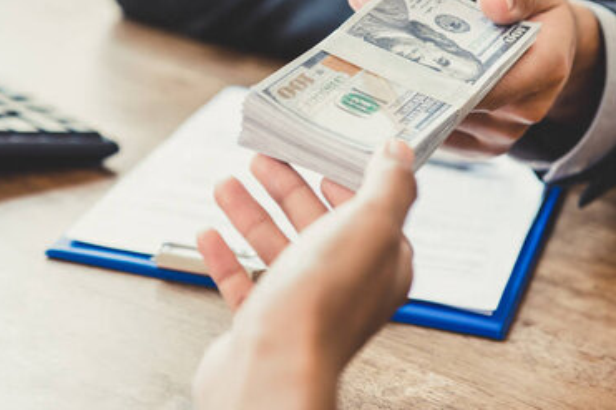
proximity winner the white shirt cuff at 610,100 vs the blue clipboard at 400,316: The blue clipboard.
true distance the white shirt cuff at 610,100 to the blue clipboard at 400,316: 19.8 centimetres.
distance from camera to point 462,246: 70.9 centimetres.
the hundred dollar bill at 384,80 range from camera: 69.6 centimetres.
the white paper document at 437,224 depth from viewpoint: 72.7 centimetres.
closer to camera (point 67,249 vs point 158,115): Point 67,249.
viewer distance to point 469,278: 68.4 centimetres.
